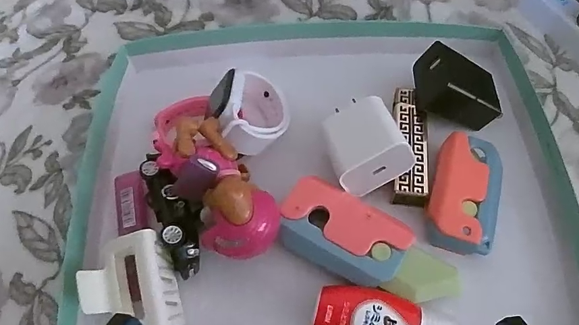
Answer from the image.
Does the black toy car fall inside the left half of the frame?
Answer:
Yes.
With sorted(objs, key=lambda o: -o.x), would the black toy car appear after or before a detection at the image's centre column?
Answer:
After.
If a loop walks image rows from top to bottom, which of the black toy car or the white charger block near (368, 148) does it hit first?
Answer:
The white charger block.
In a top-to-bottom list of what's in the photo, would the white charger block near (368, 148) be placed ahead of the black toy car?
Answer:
Yes.
